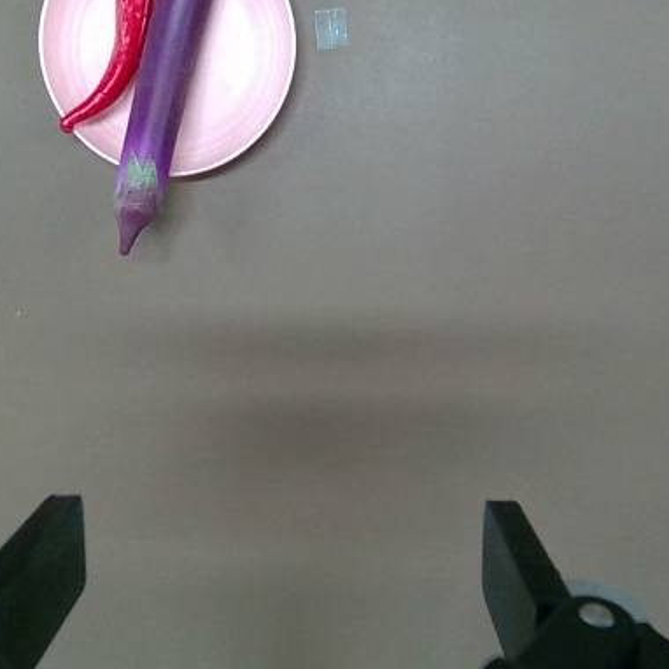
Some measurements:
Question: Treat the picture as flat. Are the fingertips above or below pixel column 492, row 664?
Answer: above

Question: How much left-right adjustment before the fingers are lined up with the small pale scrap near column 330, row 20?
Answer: 1.0 cm right

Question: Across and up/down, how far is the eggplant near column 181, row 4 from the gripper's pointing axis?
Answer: 9.9 cm left, 21.7 cm up

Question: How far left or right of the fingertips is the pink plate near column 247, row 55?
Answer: 5.4 cm left

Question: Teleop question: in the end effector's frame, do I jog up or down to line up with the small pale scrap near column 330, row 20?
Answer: up

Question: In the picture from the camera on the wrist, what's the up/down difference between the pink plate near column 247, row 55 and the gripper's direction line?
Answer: 18.7 cm up

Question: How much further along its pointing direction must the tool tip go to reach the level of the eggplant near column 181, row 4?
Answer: 35.1 cm

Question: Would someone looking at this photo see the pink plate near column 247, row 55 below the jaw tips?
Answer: no

